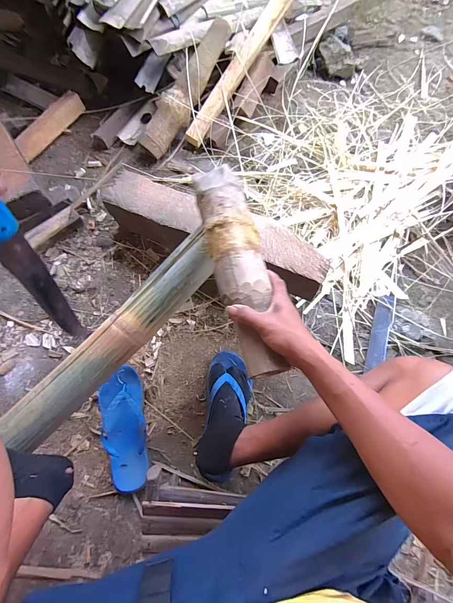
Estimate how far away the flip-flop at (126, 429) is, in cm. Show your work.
Edge pixels: (120, 367), (130, 493)
True size ≈ 29.2 cm
Apparent size = √((130 − 120)² + (493 − 367)²) = 126 px
Focal length ≈ 300 px
Distance from the camera = focal length × true size ÷ apparent size = 300 × 29.2 ÷ 126 = 69.5 cm
